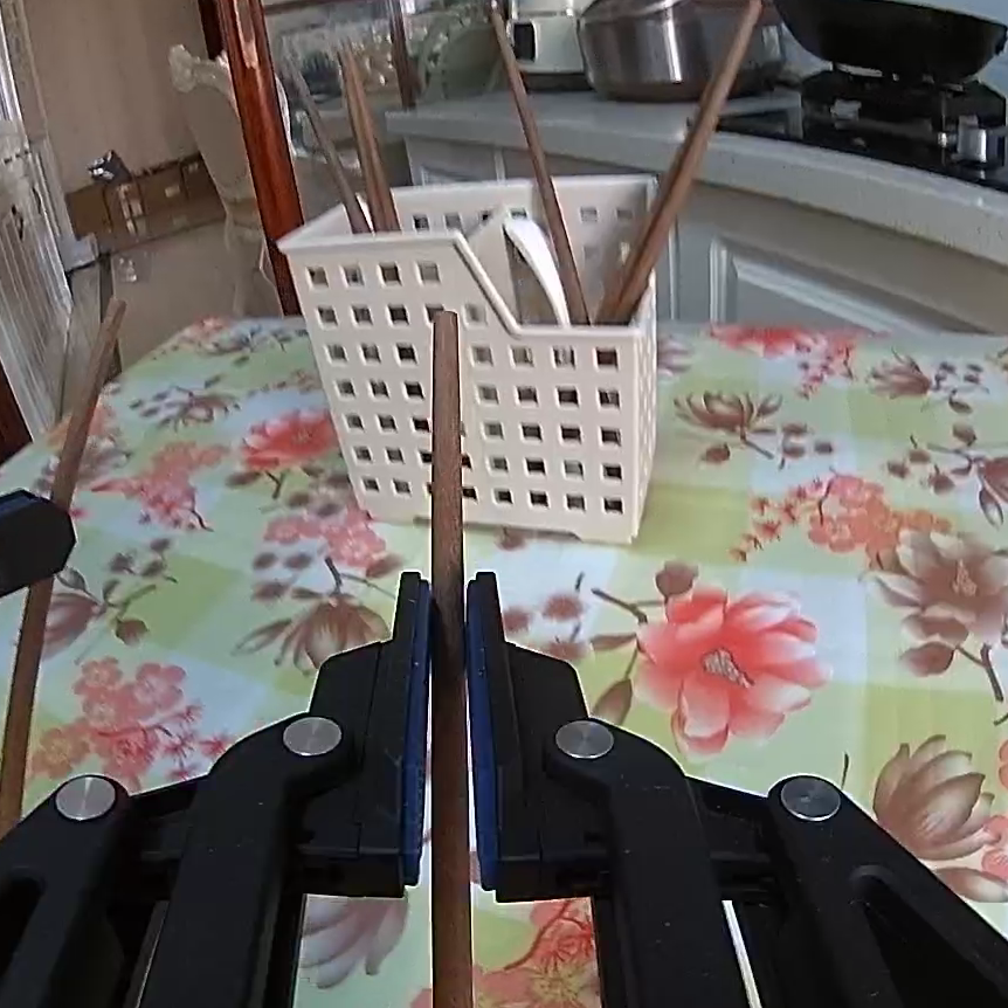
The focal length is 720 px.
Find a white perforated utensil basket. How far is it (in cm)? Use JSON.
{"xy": [554, 401], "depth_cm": 29.0}
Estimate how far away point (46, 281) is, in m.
2.759
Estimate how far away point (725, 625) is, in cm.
26.8
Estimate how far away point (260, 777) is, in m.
0.071
